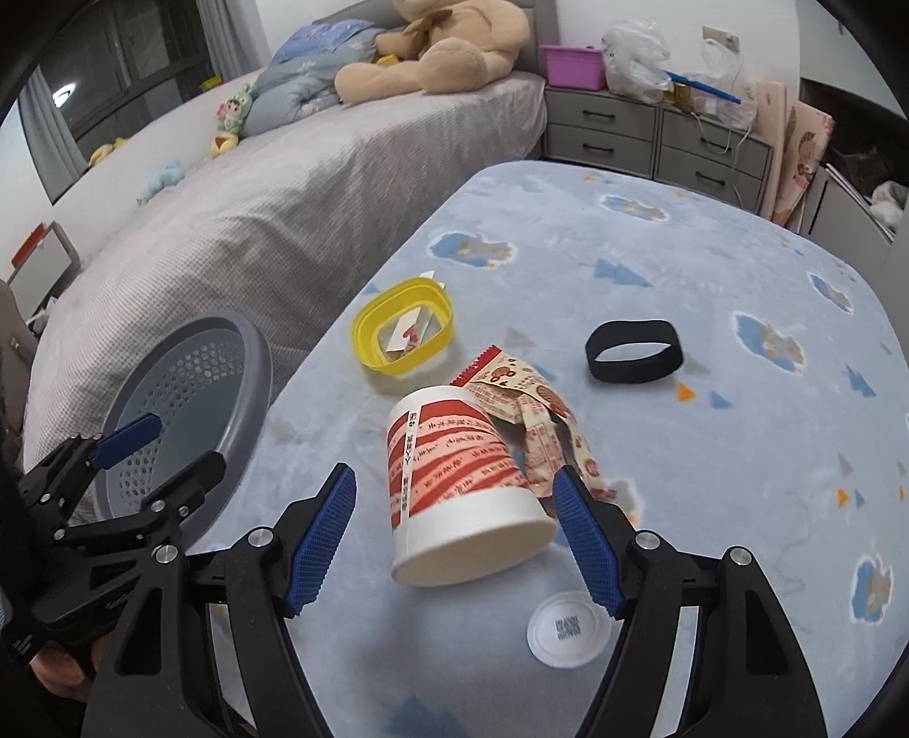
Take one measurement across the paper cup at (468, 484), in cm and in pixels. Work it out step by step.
True span ≈ 5.7 cm
Opposite edges: (389, 487), (526, 483)
Span in pixels = √((526 - 389)² + (487 - 483)²) = 137 px
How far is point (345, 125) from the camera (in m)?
0.593
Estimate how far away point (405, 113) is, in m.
0.614
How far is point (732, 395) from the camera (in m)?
0.190
